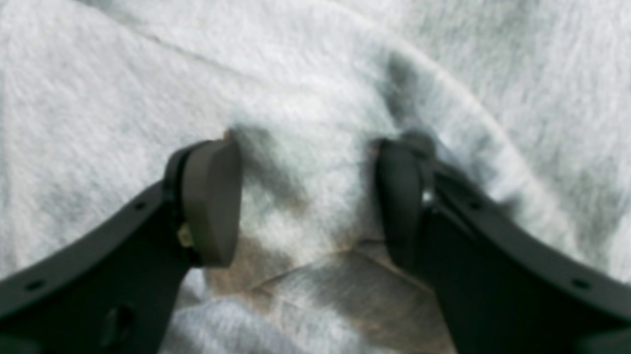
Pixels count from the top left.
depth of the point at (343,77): 14.8 cm.
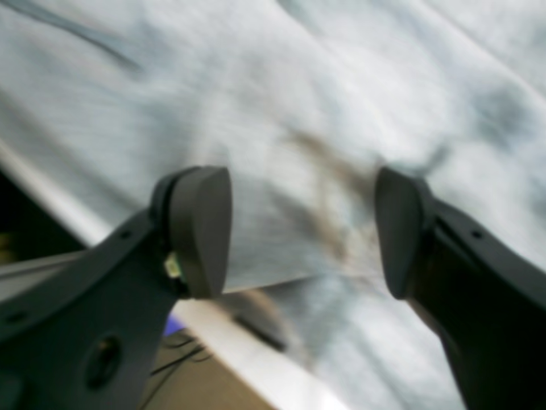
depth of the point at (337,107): 14.3 cm.
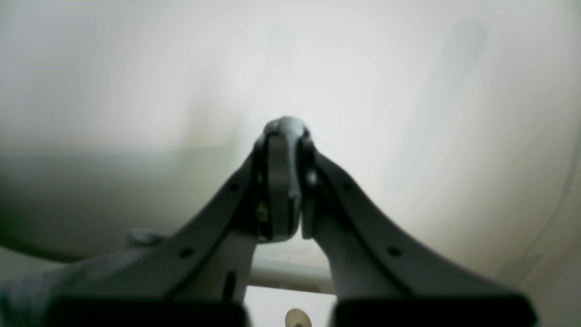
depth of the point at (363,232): 6.5 cm.
